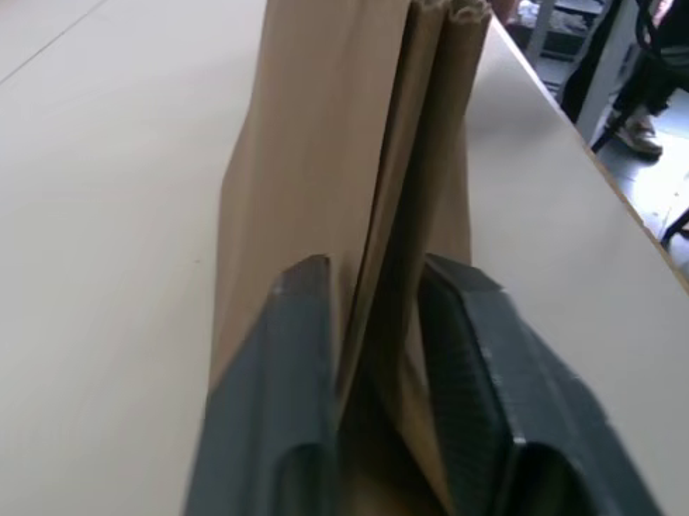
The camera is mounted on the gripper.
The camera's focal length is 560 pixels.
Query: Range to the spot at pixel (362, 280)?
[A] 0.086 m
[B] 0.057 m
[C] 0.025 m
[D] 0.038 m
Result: [A]
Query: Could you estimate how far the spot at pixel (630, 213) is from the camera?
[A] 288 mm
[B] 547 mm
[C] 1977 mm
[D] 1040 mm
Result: [A]
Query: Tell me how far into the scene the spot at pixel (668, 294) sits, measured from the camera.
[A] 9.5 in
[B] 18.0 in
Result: [A]
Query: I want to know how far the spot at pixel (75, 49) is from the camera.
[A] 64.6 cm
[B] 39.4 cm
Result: [B]
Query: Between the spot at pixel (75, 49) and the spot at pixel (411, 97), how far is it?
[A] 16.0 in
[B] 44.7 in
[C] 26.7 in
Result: [A]
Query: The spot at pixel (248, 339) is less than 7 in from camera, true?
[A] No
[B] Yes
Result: [B]
